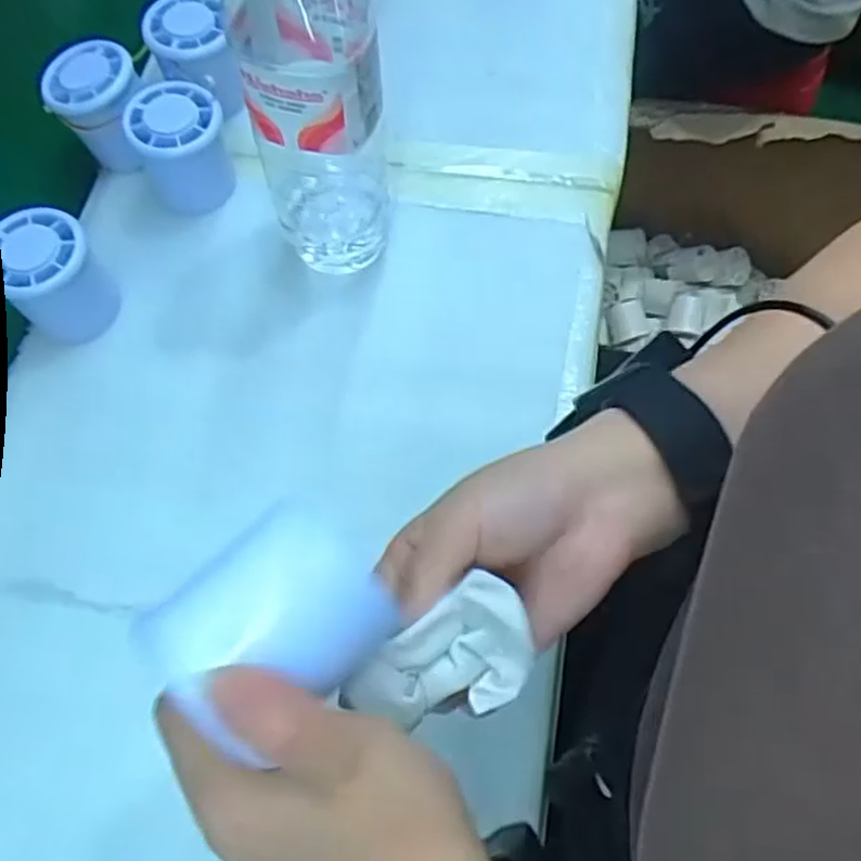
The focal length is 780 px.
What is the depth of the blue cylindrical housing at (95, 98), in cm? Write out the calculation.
Endpoints: (108, 40), (109, 171)
Physical size ~ 8.1 cm
Size in the image = sqrt((109 - 108)**2 + (171 - 40)**2) = 131 px
Distance = focal length * physical size / size in the image = 780 * 8.1 / 131 = 48.2 cm
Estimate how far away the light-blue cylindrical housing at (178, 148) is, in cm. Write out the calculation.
Endpoints: (178, 81), (178, 213)
Physical size ~ 8.0 cm
Size in the image = 213 - 81 = 132 px
Distance = focal length * physical size / size in the image = 780 * 8.0 / 132 = 47.3 cm
